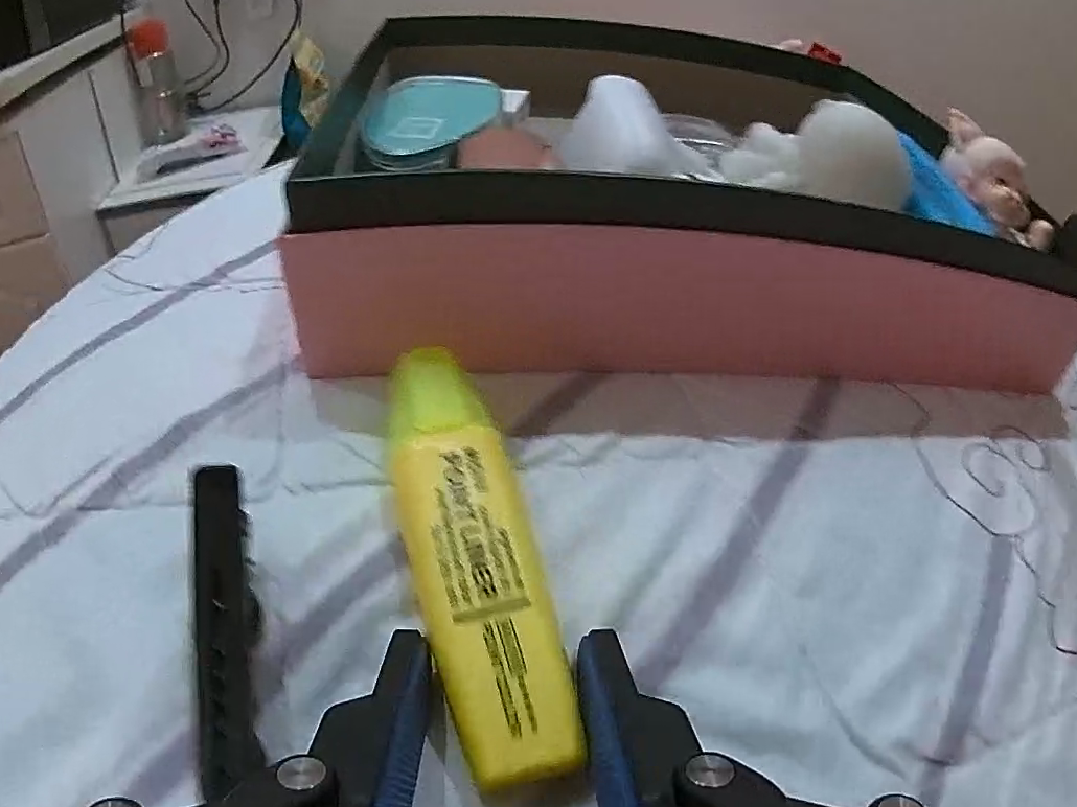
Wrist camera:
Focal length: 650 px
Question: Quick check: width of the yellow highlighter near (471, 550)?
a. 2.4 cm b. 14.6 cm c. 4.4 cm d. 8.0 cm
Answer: a.

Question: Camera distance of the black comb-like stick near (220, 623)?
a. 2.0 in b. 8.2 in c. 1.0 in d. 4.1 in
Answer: d.

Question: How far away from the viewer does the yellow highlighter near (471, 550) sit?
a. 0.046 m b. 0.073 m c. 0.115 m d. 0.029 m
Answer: c.

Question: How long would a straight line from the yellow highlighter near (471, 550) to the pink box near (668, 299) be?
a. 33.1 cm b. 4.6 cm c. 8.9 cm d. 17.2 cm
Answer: c.

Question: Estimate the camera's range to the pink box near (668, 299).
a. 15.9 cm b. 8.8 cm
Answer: a.

